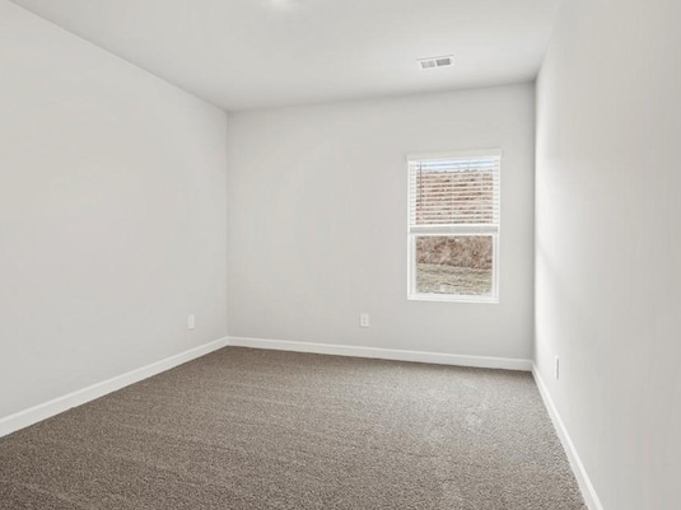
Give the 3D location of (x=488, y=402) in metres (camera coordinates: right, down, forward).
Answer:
(1.04, 1.04, 3.27)

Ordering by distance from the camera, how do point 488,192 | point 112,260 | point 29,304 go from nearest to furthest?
1. point 29,304
2. point 112,260
3. point 488,192

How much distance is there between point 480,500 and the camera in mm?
2031

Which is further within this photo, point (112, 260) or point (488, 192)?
point (488, 192)

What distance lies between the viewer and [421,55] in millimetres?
3433

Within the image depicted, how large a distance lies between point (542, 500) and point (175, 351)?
3.25 meters

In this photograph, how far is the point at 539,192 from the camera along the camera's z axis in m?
3.68

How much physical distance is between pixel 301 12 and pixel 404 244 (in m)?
2.26

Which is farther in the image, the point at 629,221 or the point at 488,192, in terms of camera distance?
the point at 488,192

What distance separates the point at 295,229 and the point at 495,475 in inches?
121

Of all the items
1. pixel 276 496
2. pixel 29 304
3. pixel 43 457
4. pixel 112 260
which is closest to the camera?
pixel 276 496

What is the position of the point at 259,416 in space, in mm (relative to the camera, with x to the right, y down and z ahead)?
(-526, 1044, 3010)

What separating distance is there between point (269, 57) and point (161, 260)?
191 cm

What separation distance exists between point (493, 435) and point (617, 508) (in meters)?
1.15

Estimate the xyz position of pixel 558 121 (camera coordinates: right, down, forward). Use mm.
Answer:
(1323, -813, 2796)

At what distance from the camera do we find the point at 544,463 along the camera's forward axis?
2360 millimetres

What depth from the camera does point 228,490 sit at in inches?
83.3

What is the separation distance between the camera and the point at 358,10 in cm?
280

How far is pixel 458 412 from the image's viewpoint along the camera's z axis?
122 inches

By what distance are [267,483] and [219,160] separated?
3.52 metres

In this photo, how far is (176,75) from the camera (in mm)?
3915

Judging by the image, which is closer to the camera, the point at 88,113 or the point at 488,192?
the point at 88,113

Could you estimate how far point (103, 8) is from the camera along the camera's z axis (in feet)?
9.23
